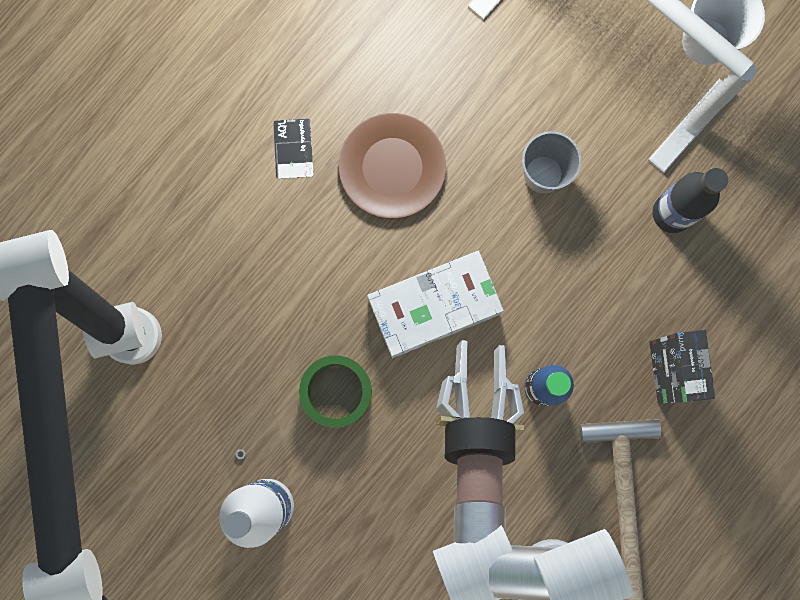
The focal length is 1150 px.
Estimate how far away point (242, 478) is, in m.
1.633
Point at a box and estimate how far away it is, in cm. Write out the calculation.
Pixel: (682, 367)
Endpoints: (677, 333), (686, 401)
Span in pixels = √((686 - 677)² + (401 - 333)²) = 69 px
Physical span ≈ 8.7 cm
Distance from the camera = focal length × physical span / span in pixels = 1150 × 8.7 / 69 = 145.0 cm
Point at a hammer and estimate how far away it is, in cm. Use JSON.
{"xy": [625, 484], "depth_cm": 160.6}
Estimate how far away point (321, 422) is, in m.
1.593
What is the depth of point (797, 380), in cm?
164.6
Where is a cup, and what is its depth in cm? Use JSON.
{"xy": [550, 162], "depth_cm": 167.5}
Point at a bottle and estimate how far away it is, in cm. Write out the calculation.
Pixel: (256, 512)
Endpoints: (243, 486), (269, 538)
Span in pixels = √((269 - 243)² + (538 - 486)²) = 58 px
Physical span ≈ 7.2 cm
Distance from the camera = focal length × physical span / span in pixels = 1150 × 7.2 / 58 = 142.8 cm
